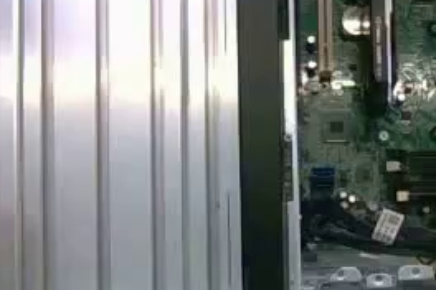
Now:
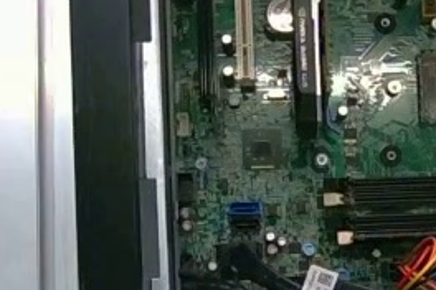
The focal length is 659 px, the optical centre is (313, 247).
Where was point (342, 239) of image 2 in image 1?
[400, 197]
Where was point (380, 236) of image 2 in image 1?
[431, 194]
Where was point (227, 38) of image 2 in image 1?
[311, 39]
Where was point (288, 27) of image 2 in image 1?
[359, 31]
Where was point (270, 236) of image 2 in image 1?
[342, 194]
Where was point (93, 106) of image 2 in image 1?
[252, 83]
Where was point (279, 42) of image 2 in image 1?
[351, 42]
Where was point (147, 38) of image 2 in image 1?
[287, 38]
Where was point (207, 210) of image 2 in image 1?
hidden
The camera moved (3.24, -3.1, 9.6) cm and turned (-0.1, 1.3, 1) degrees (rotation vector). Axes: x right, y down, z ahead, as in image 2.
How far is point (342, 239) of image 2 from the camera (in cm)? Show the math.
Match in image 1: (400, 197)
Lens distortion: small
With the camera's turn undone = (400, 197) rotated by (0.1, -1.3, -1) degrees = (384, 195)
Disparity in y = 195 - 239 = -44 px
Pixels from centre = 195 - 247 = -52 px
Depth = (focal length * move down - pixels from centre * move ahead) / disparity = (659 * (-3.1) - (-52) * 9.6) / (-44) = (-2042.9 - (-499.2)) / (-44) = -1543.7 / (-44) = 35.1 cm
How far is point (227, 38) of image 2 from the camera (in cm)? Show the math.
Match in image 1: (311, 39)
Lens distortion: small
With the camera's turn undone = (311, 39) rotated by (0.1, -1.3, -1) degrees = (292, 38)
Disparity in x = 292 - 227 = 65 px
Pixels from centre = 292 - 313 = -21 px
Depth = (focal length * move right - pixels from centre * move ahead) / disparity = (659 * 3.24 - (-21) * 9.6) / 65 = (2135.16 - (-201.6)) / 65 = 2336.76 / 65 = 36.0 cm
